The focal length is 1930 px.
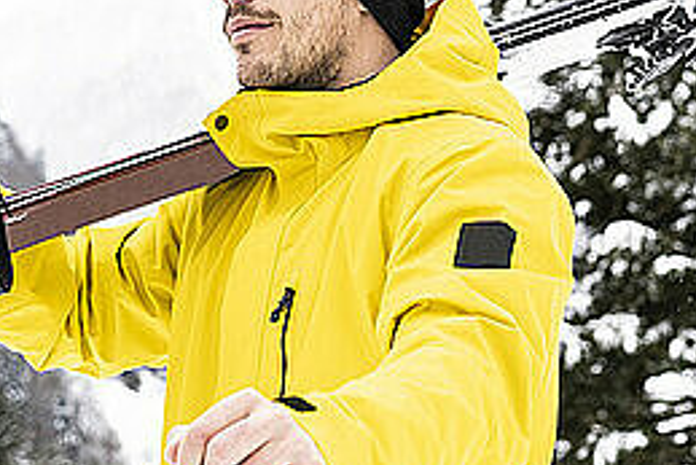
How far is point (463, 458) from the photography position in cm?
101

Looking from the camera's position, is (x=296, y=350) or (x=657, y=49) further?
(x=657, y=49)

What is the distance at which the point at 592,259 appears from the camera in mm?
7492

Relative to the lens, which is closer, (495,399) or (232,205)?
(495,399)

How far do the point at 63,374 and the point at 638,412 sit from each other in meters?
6.41

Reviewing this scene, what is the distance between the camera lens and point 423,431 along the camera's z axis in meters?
0.96

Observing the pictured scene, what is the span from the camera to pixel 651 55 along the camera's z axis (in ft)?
6.18

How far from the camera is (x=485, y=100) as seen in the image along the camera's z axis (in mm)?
1312

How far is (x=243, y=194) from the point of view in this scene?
1.46 metres

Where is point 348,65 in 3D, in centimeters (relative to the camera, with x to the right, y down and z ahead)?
(0, -12, 141)

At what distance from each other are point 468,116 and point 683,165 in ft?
20.8

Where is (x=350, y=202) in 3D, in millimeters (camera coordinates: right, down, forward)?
(2, -20, 1281)

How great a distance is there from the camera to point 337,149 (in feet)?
4.42

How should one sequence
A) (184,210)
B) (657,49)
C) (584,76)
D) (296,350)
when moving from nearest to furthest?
(296,350) < (184,210) < (657,49) < (584,76)

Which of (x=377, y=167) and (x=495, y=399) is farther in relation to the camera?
(x=377, y=167)

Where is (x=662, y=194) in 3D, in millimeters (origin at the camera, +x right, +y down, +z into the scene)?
(1231, -146, 7531)

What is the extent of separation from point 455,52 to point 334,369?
0.25 m

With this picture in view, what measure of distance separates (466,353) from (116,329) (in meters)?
0.57

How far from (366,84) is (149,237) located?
0.30 metres

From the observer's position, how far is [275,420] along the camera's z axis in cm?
86

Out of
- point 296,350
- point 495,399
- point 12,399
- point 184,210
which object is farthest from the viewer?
point 12,399

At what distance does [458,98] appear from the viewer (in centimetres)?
130

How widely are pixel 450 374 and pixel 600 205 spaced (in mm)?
6591
